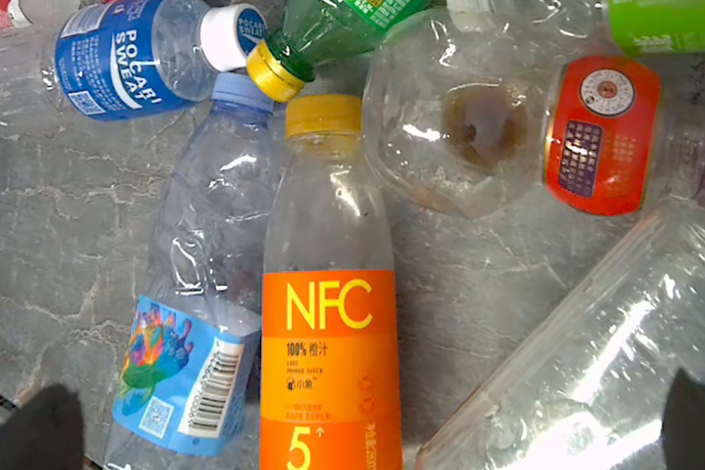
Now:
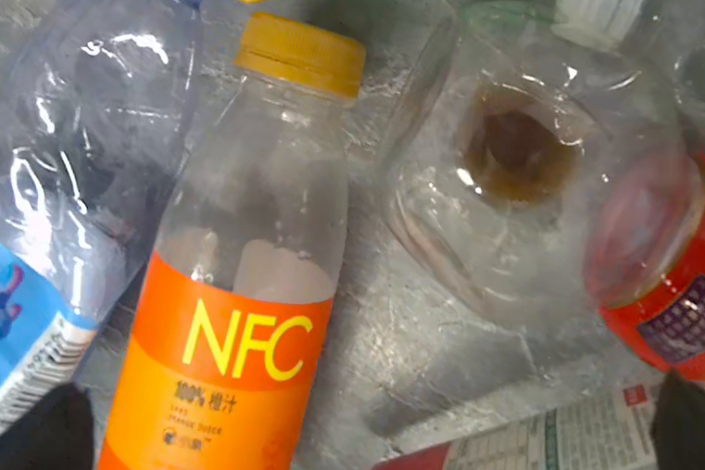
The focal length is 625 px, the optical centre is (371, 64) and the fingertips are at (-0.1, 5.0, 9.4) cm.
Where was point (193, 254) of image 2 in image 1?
[279, 259]
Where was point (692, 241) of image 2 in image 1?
[559, 105]
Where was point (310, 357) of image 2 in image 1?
[381, 314]
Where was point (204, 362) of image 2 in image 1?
[299, 324]
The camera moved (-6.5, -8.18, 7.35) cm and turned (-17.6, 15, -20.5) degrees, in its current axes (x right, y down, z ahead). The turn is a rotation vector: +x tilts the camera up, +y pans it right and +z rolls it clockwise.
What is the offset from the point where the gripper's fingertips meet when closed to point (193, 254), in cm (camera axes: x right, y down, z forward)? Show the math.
In image 1: (279, 259)
Lens distortion: small
Corrected for the turn = (279, 259) rotated by (17.6, -15, 20.5) degrees = (78, -5)
Disparity in y = -5 - 254 = -259 px
Pixels from centre = -5 - 64 = -69 px
Depth = (focal length * move down - pixels from centre * move ahead) / disparity = (625 * (-8.18) - (-69) * 7.35) / (-259) = (-5112.5 - (-507.15)) / (-259) = -4605.35 / (-259) = 17.8 cm
Right of the camera ~ -5.1 cm
Down from the camera ~ 5.1 cm
From the fingertips = (right, down, depth) - fingertips = (-5.1, 5.1, 17.8) - (-0.1, 5.0, 9.4) = (-5.0, 0.1, 8.4) cm
Between the fingers? no
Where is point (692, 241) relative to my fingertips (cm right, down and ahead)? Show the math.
In image 1: (559, 105)
Lens distortion: small
Corrected for the turn = (559, 105) rotated by (17.6, -15, 20.5) degrees = (402, -51)
Disparity in y = -51 - 241 = -292 px
Pixels from centre = -51 - 64 = -115 px
Depth = (focal length * move down - pixels from centre * move ahead) / disparity = (625 * (-8.18) - (-115) * 7.35) / (-292) = (-5112.5 - (-845.25)) / (-292) = -4267.25 / (-292) = 14.6 cm
Right of the camera ~ 7.5 cm
Down from the camera ~ 3.9 cm
From the fingertips = (right, down, depth) - fingertips = (7.5, 3.9, 14.6) - (-0.1, 5.0, 9.4) = (7.6, -1.1, 5.2) cm
Between the fingers? no
